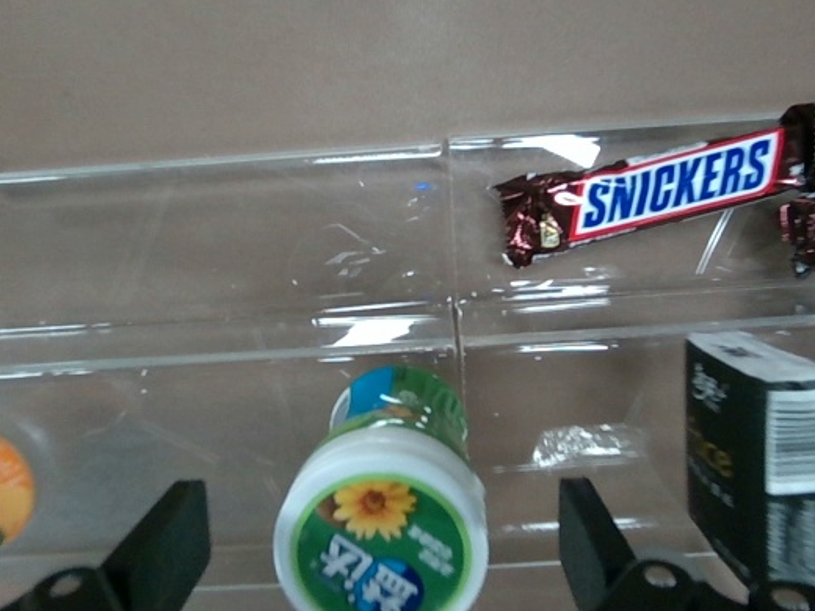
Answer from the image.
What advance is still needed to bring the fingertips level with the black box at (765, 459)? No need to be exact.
0.02 meters more.
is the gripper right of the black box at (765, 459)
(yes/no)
No.
